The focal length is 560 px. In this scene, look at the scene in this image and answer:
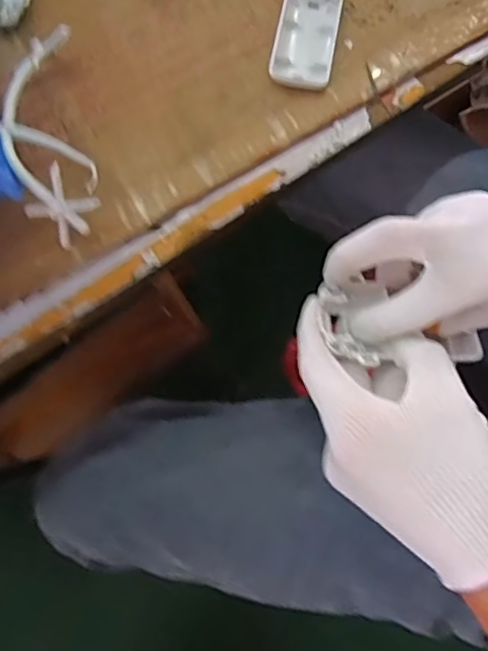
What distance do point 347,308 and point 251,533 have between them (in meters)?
0.24

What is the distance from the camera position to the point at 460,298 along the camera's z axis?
0.977ft

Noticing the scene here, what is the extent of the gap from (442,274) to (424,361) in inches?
1.79

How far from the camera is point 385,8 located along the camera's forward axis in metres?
0.39

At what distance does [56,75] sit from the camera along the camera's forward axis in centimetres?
40.4

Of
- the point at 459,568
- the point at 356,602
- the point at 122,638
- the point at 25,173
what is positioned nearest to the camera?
the point at 459,568

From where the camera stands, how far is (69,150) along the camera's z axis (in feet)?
1.25

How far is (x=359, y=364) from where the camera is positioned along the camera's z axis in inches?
12.68

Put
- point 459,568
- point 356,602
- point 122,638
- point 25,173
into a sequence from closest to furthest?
1. point 459,568
2. point 25,173
3. point 356,602
4. point 122,638

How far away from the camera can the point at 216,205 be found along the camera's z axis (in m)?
0.40

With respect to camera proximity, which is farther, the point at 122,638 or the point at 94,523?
the point at 122,638

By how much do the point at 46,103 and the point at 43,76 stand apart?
2.2 cm

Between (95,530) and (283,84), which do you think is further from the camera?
(95,530)

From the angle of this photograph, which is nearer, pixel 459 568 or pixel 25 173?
pixel 459 568

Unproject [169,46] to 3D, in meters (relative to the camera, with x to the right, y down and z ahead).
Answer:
(-0.059, -0.215, 0.399)

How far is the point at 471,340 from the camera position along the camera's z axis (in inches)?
13.13

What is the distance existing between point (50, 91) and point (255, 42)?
0.524 ft

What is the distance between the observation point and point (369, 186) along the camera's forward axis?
0.52 m

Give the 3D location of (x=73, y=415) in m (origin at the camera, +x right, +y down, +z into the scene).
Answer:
(-0.225, 0.101, 0.856)

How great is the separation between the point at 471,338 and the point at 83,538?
375mm

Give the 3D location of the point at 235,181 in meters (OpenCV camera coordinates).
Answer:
(-0.006, -0.108, 0.400)

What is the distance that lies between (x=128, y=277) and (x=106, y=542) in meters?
0.25

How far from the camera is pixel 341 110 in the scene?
15.46 inches
